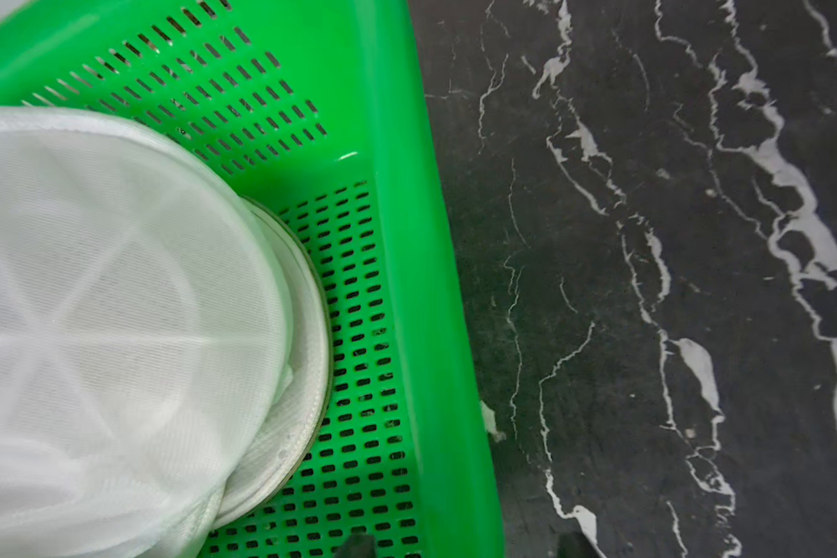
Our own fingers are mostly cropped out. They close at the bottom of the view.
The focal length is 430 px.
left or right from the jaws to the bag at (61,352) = left
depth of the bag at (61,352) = 0.15 meters
